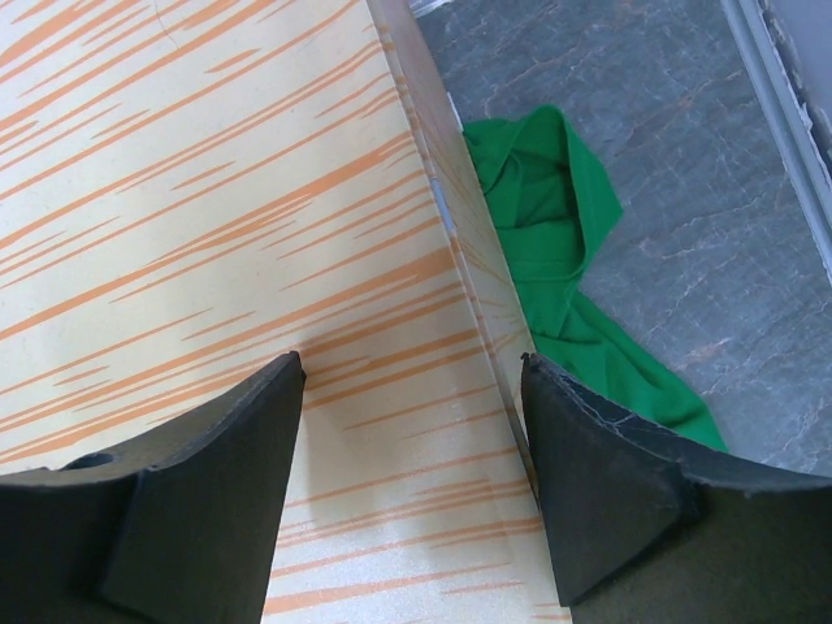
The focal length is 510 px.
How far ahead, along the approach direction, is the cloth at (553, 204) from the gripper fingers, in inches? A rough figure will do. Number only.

10

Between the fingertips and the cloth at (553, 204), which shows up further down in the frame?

the fingertips

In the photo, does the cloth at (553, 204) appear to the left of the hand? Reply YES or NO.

NO

